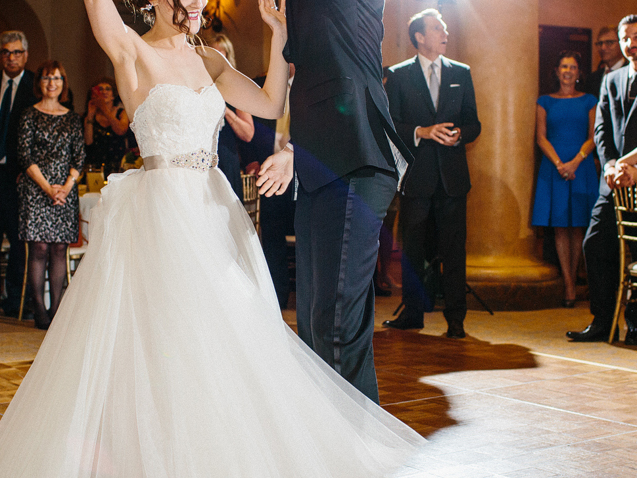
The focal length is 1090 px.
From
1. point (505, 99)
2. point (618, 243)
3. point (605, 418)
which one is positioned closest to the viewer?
point (605, 418)

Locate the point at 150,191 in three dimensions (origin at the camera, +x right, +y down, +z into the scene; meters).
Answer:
(-0.42, -0.12, 2.68)

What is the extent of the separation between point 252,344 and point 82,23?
9.68m

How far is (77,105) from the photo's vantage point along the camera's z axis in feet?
39.4

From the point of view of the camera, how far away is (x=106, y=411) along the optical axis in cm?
249

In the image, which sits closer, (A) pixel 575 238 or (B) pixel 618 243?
(B) pixel 618 243

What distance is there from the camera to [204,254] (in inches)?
102

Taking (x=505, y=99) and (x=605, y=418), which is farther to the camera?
(x=505, y=99)

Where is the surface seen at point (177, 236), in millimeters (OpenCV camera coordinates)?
(-340, -6, 2598)

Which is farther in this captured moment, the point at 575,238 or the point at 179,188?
the point at 575,238

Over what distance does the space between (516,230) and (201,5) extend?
15.7ft

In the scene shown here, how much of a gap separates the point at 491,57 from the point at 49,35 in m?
5.95

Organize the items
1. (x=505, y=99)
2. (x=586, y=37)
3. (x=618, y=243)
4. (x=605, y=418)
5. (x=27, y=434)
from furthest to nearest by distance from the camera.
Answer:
(x=586, y=37) > (x=505, y=99) > (x=618, y=243) > (x=605, y=418) > (x=27, y=434)

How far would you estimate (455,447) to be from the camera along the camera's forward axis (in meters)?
3.64

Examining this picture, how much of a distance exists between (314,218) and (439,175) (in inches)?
139

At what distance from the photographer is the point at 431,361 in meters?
5.24

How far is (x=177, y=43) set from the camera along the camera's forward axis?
9.13 ft

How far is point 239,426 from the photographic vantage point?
8.16 feet

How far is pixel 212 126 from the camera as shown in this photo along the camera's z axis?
9.11 feet

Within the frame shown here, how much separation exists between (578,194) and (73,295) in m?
5.43

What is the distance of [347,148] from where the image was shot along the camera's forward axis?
2.56 meters

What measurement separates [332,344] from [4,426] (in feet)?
2.67

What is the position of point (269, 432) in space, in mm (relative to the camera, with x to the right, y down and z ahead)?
(-114, 452, 2547)
